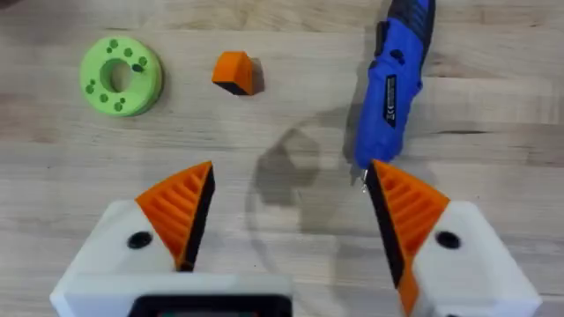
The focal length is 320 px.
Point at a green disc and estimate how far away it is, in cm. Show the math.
Pixel: (116, 49)
Edge pixels: (80, 76), (161, 76)
Apparent size = 161 - 80 = 81 px
Real size ≈ 9.0 cm
Distance = focal length × real size / apparent size = 320 × 9.0 / 81 = 35.6 cm
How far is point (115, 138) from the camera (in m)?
0.38
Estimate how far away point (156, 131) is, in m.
0.37
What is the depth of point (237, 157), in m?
0.37
